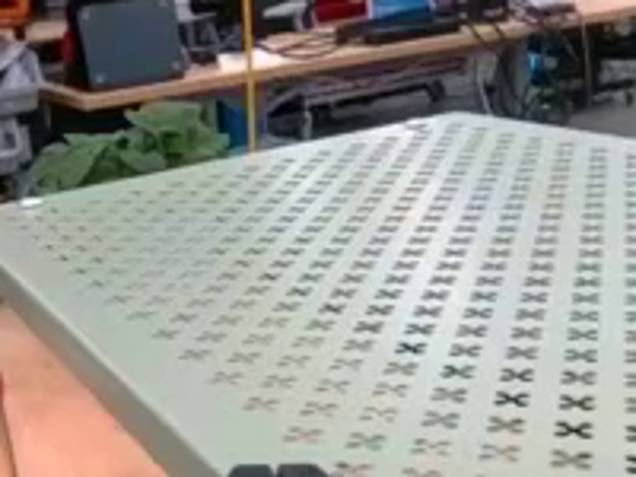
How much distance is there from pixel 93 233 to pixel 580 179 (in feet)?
0.51

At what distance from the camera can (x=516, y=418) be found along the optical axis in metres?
0.19

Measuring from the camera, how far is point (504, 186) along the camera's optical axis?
34.3 centimetres

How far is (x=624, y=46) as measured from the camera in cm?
407.4

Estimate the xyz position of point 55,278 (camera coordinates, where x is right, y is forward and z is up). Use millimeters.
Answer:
(-74, 283, -11)

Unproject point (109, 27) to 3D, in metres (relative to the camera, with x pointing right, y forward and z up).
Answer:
(-0.517, 2.523, 0.514)

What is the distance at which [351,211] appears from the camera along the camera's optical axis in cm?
32.8

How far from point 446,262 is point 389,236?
0.03 metres

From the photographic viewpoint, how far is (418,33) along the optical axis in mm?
2975

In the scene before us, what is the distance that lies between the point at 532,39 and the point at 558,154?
275.3 centimetres

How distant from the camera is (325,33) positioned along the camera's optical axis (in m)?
3.06

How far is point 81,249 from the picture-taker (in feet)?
1.02

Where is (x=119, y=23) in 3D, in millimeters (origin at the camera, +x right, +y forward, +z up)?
(-495, 2535, 523)

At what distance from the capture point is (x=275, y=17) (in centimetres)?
423.9

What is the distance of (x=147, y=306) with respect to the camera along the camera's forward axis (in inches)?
10.11

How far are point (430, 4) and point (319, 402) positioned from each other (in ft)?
9.76

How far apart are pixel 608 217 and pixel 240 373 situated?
5.29 inches

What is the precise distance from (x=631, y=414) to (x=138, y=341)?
0.11m
